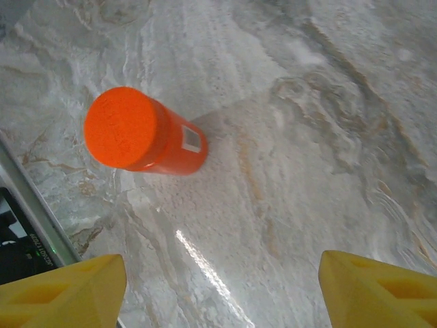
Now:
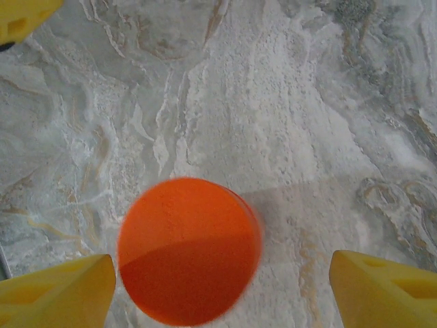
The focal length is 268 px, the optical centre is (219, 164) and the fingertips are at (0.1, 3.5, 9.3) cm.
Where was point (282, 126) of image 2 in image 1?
[212, 55]
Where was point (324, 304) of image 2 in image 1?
[258, 173]
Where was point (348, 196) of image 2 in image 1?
[265, 94]
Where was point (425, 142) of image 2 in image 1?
[317, 41]
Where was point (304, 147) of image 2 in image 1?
[231, 66]
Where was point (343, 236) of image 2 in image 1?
[265, 123]
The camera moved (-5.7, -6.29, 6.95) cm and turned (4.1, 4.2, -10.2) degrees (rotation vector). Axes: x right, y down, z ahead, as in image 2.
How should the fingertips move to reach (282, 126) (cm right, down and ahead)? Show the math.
In image 1: (212, 55)
Lens distortion: small
Without the rotation = (212, 55) rotated by (-4.1, -4.2, 10.2) degrees = (210, 75)
Disparity in x = 210 - 282 = -72 px
Pixels from centre = 210 - 219 = -9 px
Depth = (focal length * move right - pixels from centre * move ahead) / disparity = (268 * (-5.7) - (-9) * 6.95) / (-72) = (-1527.6 - (-62.55)) / (-72) = -1465.05 / (-72) = 20.3 cm
Right of the camera = (x - centre x) * depth / focal length = (282 - 219) * 20.3 / 268 = 4.8 cm
Down from the camera = (y - centre y) * depth / focal length = (126 - 164) * 20.3 / 268 = -2.9 cm
From the fingertips = (right, down, depth) - fingertips = (4.8, -2.9, 20.3) - (0.1, 3.5, 9.3) = (4.7, -6.4, 11.0) cm
If I closed now, would that point be between the fingertips? no
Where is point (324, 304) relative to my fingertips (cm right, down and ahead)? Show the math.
In image 1: (258, 173)
Lens distortion: small
Without the rotation = (258, 173) rotated by (-4.1, -4.2, 10.2) degrees = (234, 197)
Disparity in y = 197 - 304 = -107 px
Pixels from centre = 197 - 164 = 33 px
Depth = (focal length * move down - pixels from centre * move ahead) / disparity = (268 * (-6.29) - 33 * 6.95) / (-107) = (-1685.72 - 229.35) / (-107) = -1915.07 / (-107) = 17.9 cm
Right of the camera: about 7.1 cm
Down from the camera: about 9.5 cm
From the fingertips = (right, down, depth) - fingertips = (7.1, 9.5, 17.9) - (0.1, 3.5, 9.3) = (7.0, 6.0, 8.6) cm
If I closed now, would that point be between the fingertips? no
